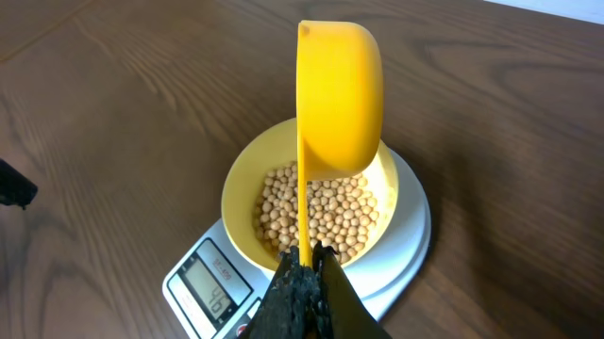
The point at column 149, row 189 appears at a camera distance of 0.347 m.
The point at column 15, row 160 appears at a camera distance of 0.442 m.
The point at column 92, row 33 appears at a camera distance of 0.605 m.
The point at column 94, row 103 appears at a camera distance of 0.469 m.
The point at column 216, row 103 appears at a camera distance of 0.397 m.
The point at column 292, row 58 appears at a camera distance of 0.405 m.
